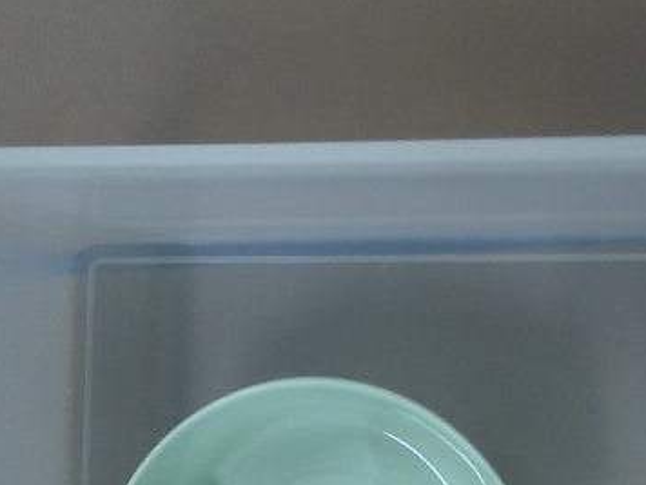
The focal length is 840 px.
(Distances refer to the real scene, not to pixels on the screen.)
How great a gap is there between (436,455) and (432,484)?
0.039 ft

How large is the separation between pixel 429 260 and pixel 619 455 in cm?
8.7

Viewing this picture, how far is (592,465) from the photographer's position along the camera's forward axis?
0.268 m

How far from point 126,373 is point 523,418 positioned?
13.6 cm

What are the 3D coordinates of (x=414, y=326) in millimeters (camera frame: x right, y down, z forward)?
(31, 28, 283)

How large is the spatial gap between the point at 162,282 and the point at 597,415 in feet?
0.500

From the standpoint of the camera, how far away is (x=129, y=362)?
29.4cm

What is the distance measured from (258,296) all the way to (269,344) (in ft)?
0.055

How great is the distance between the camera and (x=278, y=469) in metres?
0.273

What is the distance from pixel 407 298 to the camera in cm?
28.4

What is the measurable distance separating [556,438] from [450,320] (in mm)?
51

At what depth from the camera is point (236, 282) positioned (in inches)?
11.54

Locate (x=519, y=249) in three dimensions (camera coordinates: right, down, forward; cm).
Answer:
(6.5, 0.2, 27.9)

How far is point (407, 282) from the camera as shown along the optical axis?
285mm

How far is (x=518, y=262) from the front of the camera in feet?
0.916

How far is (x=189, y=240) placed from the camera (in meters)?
0.290

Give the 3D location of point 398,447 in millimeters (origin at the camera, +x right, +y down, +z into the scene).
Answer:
(24, 66, 268)

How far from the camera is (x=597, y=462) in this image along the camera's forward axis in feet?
0.879
